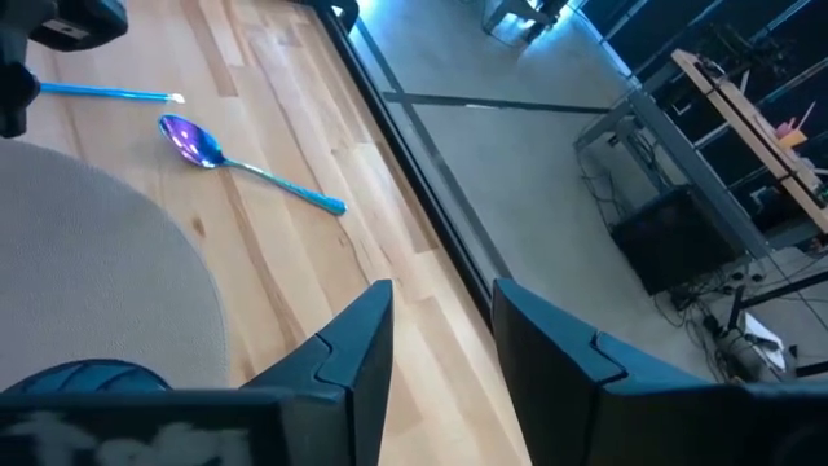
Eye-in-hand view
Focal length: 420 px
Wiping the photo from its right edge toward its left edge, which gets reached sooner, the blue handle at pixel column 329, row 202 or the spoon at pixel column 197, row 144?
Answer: the blue handle
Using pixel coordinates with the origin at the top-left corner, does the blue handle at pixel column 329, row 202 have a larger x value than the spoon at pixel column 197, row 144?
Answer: yes
